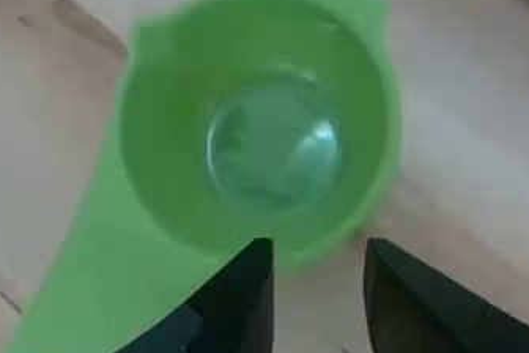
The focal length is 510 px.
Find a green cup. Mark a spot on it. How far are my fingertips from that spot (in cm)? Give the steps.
Where the fingertips would meet: at (323, 263), depth ≈ 10.9 cm
Green cup: at (251, 147), depth ≈ 15.7 cm
Ahead = object depth − fingertip depth = 15.7 − 10.9 = 4.8 cm
Right of the fingertips ≈ -1.8 cm
Down from the fingertips ≈ -2.7 cm
Distance = √(ahead² + right² + down²) = √(4.8² + (-1.8)² + (-2.7)²) = 5.8 cm
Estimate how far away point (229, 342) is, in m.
0.06
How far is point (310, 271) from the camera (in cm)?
15.6
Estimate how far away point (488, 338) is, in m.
0.06
